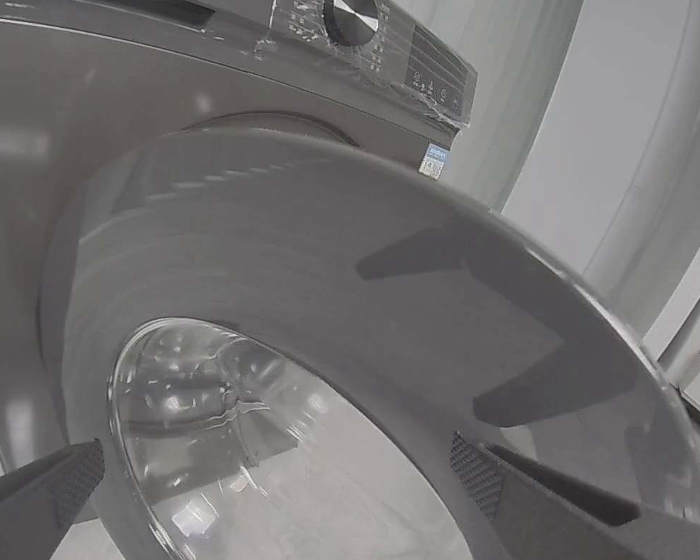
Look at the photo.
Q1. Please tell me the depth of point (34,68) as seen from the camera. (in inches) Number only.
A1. 6

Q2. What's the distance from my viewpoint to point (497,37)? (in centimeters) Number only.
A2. 144

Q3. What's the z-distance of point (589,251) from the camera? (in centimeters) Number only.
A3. 234

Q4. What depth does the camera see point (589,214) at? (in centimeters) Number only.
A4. 230

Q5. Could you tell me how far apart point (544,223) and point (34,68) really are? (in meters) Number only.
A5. 2.79

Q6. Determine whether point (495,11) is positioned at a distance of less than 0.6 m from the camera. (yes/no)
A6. no

